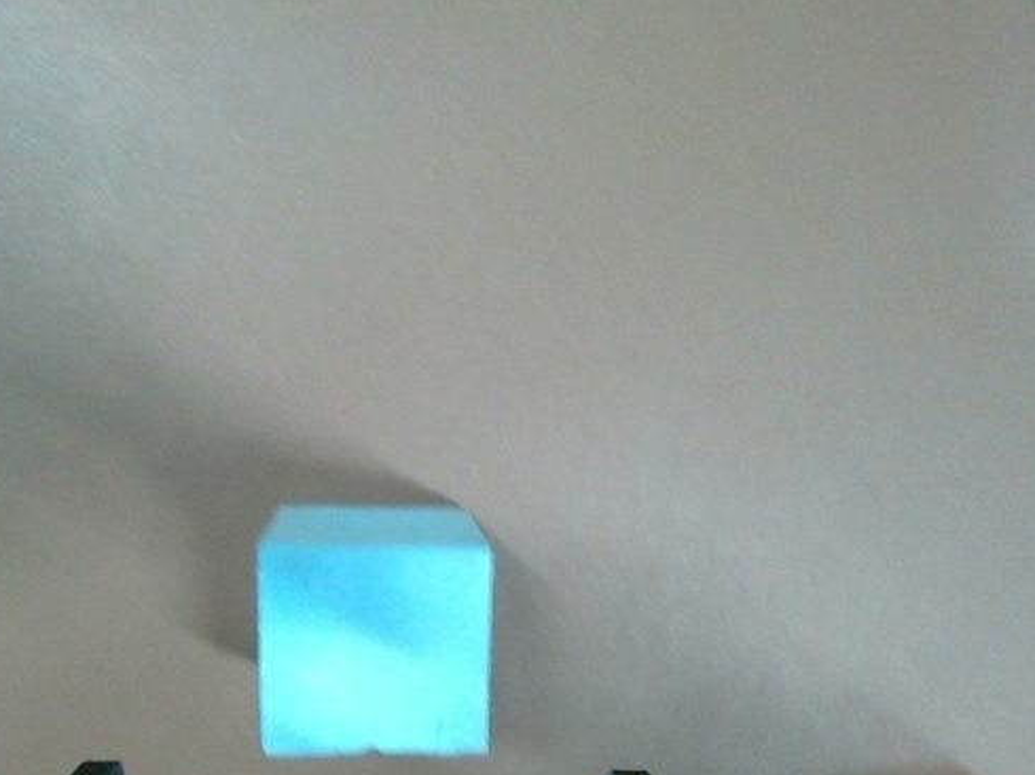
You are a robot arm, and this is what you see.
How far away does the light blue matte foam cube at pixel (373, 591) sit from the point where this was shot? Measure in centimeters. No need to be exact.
~22 centimeters.

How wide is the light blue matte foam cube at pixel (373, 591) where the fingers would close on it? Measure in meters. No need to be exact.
~0.06 meters.

